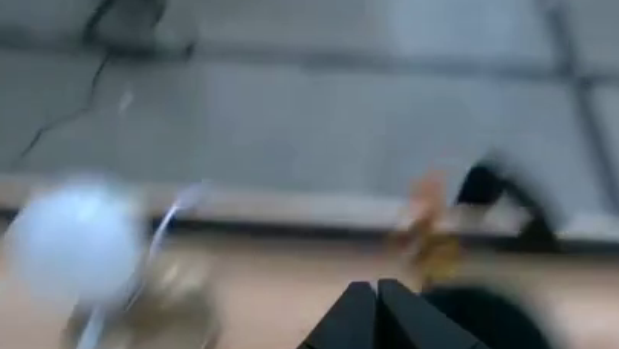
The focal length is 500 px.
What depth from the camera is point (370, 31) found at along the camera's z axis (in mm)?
1993

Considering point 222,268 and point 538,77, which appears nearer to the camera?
point 222,268

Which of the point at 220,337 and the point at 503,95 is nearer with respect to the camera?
the point at 220,337

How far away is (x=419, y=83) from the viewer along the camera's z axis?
1.810 metres

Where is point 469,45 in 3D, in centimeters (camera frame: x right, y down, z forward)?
(63.6, -50.8, 196.0)

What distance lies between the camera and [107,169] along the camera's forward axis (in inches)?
60.17

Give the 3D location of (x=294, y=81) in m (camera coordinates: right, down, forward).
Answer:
(-0.051, -0.326, 1.796)

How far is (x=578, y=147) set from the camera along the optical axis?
1.620 metres

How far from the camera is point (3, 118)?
164.8 centimetres

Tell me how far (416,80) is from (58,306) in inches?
64.06

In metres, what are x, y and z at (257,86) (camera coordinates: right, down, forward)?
(-0.179, -0.306, 1.780)

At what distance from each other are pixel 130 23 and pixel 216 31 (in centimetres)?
30.9

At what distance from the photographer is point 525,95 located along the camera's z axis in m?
1.781

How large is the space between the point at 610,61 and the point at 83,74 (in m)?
1.981

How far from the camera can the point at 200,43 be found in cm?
191.9

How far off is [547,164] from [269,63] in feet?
3.382

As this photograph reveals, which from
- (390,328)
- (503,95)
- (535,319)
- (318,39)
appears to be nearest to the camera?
(390,328)

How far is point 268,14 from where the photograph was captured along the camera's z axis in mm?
2048

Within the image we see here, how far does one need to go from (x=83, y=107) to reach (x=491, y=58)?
148.4 centimetres

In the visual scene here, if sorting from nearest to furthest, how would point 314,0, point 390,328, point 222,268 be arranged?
point 390,328 → point 222,268 → point 314,0

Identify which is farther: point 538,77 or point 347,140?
point 538,77

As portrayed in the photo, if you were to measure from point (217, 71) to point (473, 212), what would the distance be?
1.541 metres

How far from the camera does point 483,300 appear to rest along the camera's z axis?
10.01 inches
